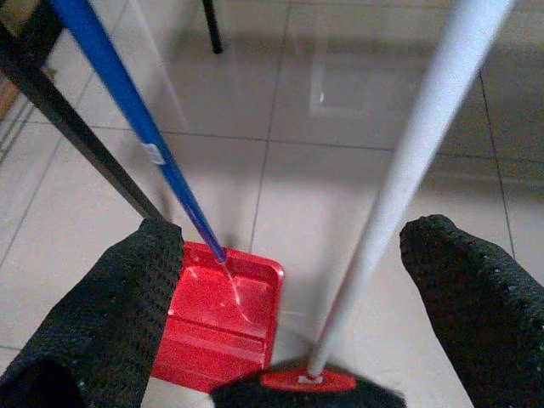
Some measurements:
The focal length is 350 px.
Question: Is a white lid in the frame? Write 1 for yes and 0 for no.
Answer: 0

Question: Give a pixel on a handle, and its distance along the optical axis in cm.
Answer: (400, 179), 18.9 centimetres

